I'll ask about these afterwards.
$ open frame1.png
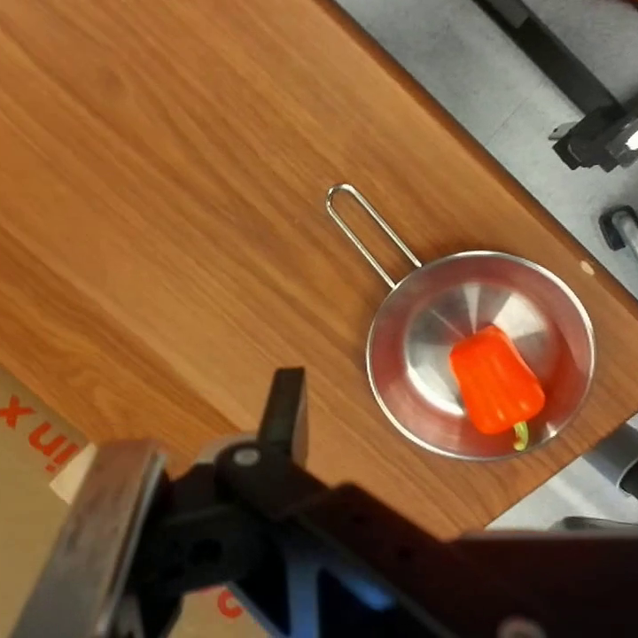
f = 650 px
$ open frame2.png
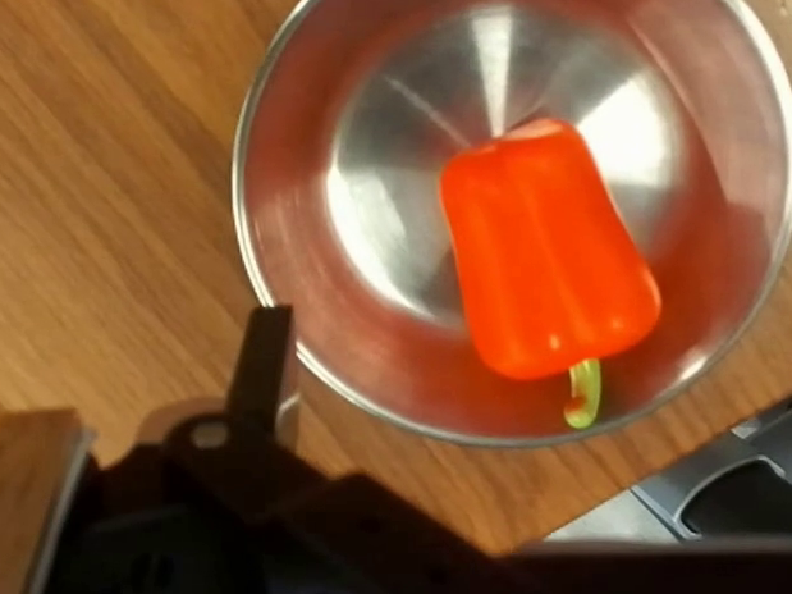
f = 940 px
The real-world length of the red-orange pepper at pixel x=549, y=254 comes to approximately 6.9 cm.
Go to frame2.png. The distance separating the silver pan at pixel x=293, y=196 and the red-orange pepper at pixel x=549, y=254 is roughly 7.1 cm.
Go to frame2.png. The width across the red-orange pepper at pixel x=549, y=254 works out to 4.5 cm.
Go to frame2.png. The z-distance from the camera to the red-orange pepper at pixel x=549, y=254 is 22.1 cm.
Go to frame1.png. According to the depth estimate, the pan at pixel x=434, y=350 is 42.3 cm from the camera.
